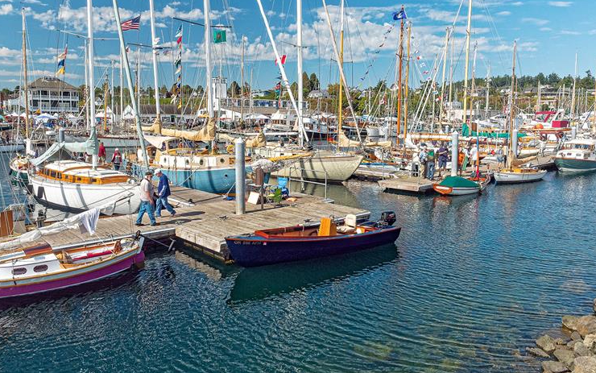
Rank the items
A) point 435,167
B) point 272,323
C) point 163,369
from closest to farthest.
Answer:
point 163,369 < point 272,323 < point 435,167

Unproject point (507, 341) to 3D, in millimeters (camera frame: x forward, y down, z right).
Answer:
(13531, 4323, 5809)

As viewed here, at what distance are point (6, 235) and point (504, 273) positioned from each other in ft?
63.4

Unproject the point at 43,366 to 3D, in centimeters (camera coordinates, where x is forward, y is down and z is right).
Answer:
(1208, 452, -641)

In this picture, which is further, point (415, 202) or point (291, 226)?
point (415, 202)

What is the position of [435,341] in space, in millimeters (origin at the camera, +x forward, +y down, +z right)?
(13512, 4325, 3819)

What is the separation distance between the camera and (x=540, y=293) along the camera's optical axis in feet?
56.1

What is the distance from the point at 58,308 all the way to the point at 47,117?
65.8 metres

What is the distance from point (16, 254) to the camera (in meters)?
15.7

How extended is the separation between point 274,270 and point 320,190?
20424 mm

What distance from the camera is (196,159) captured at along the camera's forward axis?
30.6 meters

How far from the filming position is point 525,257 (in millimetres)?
21284

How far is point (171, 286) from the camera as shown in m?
17.2

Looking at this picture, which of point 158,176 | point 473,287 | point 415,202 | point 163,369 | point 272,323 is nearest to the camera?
point 163,369

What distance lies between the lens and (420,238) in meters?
24.4

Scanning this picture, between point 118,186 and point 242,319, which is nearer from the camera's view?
point 242,319

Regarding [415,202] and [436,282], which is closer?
[436,282]

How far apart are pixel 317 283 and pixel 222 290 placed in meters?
3.50

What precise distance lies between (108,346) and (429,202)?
25.4 meters

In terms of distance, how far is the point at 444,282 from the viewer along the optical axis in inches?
712

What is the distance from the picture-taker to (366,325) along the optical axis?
1452 centimetres

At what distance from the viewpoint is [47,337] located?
13.4 m

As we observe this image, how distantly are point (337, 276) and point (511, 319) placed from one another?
20.5 ft
